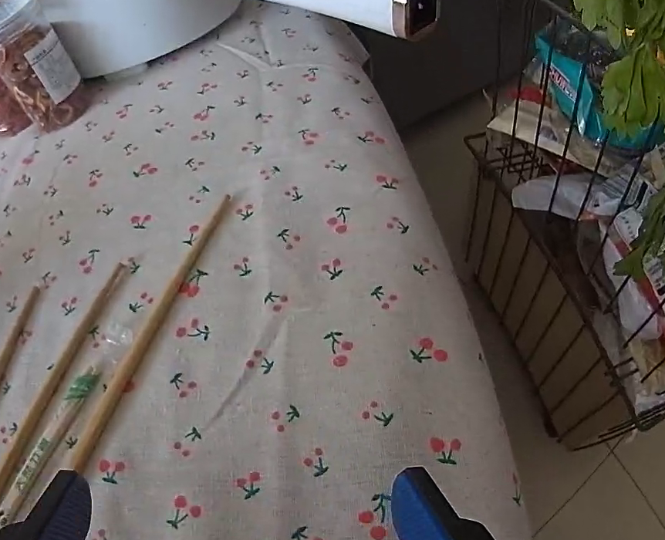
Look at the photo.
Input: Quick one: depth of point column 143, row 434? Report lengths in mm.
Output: 196 millimeters
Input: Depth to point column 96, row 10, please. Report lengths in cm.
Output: 30.6 centimeters
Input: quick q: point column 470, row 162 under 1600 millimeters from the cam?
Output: yes
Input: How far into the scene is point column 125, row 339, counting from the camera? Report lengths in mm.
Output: 223 millimeters
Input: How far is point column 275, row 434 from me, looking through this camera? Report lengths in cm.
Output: 19.3 centimeters
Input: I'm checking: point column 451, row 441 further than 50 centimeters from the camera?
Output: no
